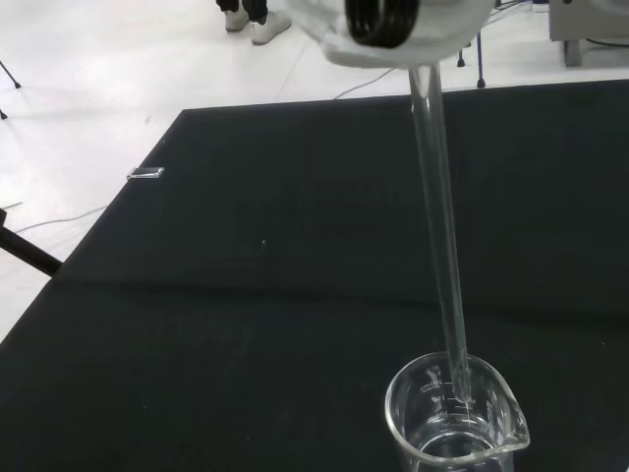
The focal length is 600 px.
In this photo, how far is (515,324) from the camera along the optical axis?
47.1cm

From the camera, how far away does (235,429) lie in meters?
0.454

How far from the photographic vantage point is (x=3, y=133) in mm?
2731

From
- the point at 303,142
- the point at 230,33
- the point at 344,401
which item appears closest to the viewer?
the point at 344,401

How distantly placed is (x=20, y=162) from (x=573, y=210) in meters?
2.434

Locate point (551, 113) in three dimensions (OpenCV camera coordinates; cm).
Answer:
(25.8, -13.6, 66.8)

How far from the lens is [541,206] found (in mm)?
563

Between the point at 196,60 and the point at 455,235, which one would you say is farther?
the point at 196,60

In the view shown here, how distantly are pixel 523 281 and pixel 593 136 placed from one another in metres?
0.218

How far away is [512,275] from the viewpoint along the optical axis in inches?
19.98

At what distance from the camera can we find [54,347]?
56.2 cm

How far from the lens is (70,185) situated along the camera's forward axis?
7.434ft

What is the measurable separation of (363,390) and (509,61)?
214.1cm

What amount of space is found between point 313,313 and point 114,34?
330.9 centimetres

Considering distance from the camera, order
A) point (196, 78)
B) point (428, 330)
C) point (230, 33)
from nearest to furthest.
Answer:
1. point (428, 330)
2. point (196, 78)
3. point (230, 33)

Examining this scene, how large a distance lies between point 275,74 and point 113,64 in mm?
974

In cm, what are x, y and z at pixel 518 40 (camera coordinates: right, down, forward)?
(80.3, -78.5, 242.1)

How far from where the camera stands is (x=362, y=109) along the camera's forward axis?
0.763 metres

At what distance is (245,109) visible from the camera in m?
0.830

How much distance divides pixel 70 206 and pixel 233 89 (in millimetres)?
863

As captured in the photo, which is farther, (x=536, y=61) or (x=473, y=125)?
(x=536, y=61)

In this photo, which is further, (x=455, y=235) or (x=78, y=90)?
(x=78, y=90)

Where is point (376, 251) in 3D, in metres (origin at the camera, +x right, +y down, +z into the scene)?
(0.056, 0.013, 0.565)
